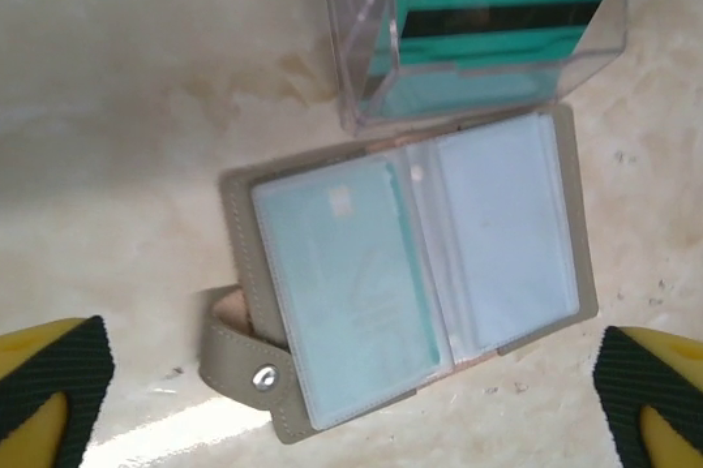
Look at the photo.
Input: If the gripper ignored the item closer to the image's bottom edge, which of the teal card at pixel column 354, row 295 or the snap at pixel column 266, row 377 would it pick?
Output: the teal card
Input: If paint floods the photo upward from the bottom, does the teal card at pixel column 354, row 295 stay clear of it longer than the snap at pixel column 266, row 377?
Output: yes
